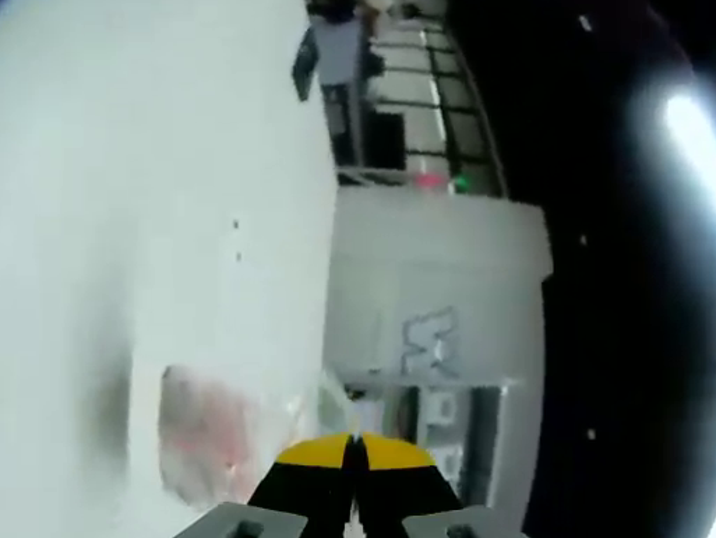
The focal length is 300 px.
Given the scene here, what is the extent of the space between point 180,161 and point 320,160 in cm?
55.6

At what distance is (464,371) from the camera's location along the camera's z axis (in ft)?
7.94

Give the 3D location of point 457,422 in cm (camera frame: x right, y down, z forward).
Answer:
(86.8, 129.7, 219.3)

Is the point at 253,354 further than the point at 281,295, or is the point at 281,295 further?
the point at 281,295

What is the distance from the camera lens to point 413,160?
143.23 inches

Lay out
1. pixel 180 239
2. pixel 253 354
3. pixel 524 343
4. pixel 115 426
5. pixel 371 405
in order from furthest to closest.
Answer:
pixel 524 343, pixel 371 405, pixel 253 354, pixel 180 239, pixel 115 426

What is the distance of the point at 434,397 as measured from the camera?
194.3cm

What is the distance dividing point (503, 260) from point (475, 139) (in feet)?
6.82

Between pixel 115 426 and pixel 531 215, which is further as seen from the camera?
pixel 531 215

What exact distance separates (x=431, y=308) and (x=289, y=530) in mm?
2647

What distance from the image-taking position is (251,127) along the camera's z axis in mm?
301

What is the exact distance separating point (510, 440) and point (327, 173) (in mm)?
2771

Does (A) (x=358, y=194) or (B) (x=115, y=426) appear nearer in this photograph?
(B) (x=115, y=426)

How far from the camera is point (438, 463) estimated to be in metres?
1.62

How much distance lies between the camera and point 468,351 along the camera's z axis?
246.6cm

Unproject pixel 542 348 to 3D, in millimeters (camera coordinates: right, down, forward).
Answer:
(1823, 732, 2428)

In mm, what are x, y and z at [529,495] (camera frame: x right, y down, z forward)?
(1805, 2234, 1964)

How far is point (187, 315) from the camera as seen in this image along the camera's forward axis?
0.20 m

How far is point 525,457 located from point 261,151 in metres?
3.17

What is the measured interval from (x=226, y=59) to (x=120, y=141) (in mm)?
162

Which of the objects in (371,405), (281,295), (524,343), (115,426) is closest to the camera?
(115,426)

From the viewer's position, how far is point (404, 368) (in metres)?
2.46

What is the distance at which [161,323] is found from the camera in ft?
0.56
